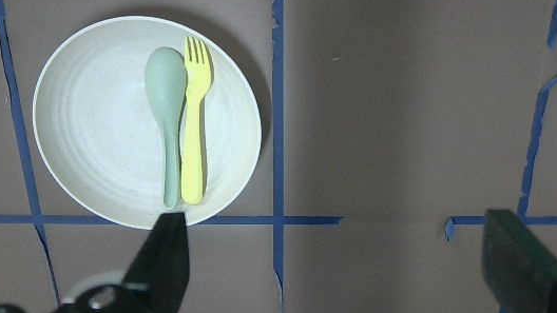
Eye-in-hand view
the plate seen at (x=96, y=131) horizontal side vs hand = Left
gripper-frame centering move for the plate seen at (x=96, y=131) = 20.3 cm to the left; 4.8 cm down
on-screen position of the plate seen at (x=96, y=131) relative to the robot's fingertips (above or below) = Above
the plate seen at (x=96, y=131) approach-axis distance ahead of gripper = 28.5 cm
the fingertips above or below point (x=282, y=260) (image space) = Above
